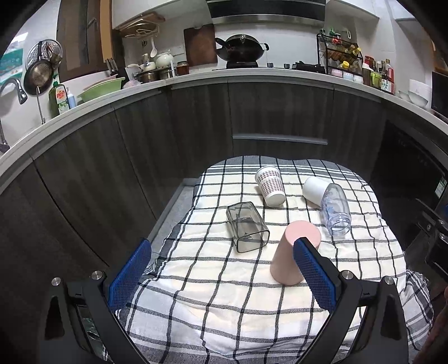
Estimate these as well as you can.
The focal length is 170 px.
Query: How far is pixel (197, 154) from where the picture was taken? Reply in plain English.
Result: Pixel (197, 154) has a depth from the camera of 115.4 centimeters.
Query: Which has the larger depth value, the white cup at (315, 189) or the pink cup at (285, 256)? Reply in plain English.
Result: Checking the white cup at (315, 189) against the pink cup at (285, 256), the farther from the camera turns out to be the white cup.
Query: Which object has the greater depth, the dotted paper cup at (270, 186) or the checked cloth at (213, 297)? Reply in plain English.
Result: Of the dotted paper cup at (270, 186) and the checked cloth at (213, 297), the one sitting further away is the dotted paper cup.
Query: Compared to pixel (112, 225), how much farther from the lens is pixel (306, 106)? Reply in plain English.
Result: The extra depth of pixel (306, 106) over pixel (112, 225) is 18.1 centimeters.
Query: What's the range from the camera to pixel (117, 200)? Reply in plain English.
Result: The camera is separated from pixel (117, 200) by 64.1 centimeters.
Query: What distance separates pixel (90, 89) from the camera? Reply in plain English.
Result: The depth of pixel (90, 89) is 64.3 centimeters.
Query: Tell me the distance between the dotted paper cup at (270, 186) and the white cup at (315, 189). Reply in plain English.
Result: Straight-line distance, the dotted paper cup at (270, 186) to the white cup at (315, 189): 11.9 centimeters.
